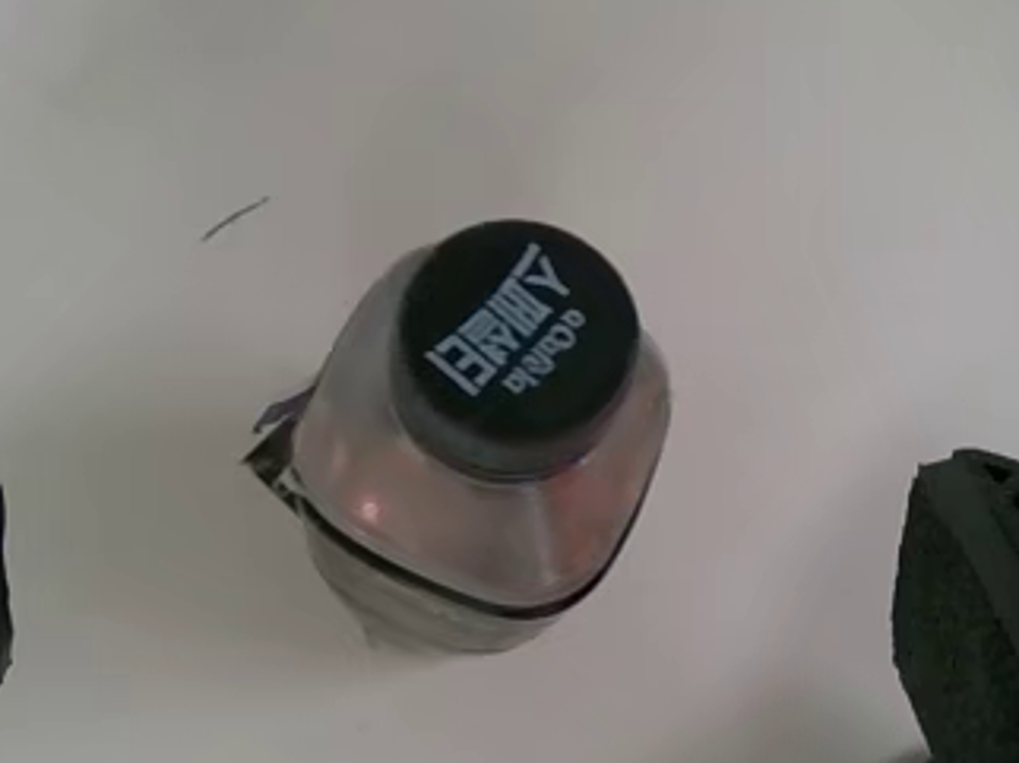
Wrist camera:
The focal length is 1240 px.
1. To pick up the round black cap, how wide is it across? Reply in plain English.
The real width of the round black cap is roughly 1.4 inches.
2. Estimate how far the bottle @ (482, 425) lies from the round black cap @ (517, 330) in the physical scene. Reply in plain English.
The bottle @ (482, 425) lies at a distance from the round black cap @ (517, 330) of about 0.6 inches.
